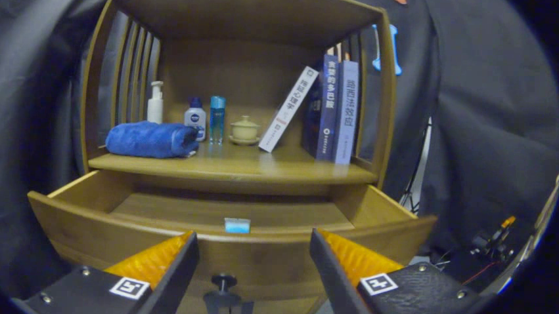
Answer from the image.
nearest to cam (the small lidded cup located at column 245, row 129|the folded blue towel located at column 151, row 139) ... the folded blue towel
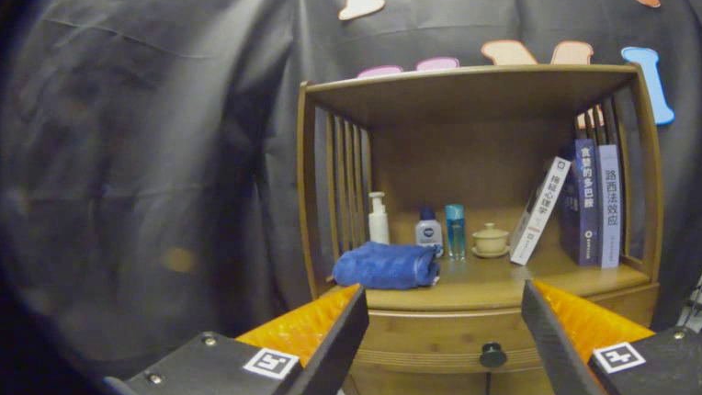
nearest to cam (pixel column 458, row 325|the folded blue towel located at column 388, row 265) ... pixel column 458, row 325
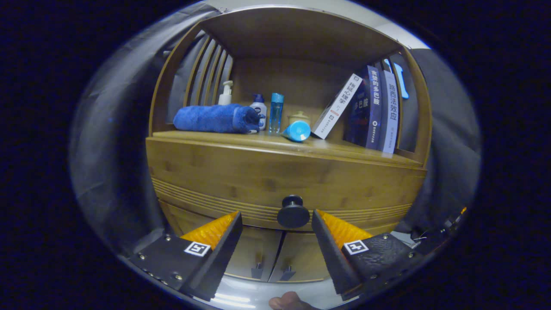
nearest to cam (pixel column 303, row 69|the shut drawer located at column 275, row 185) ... the shut drawer located at column 275, row 185
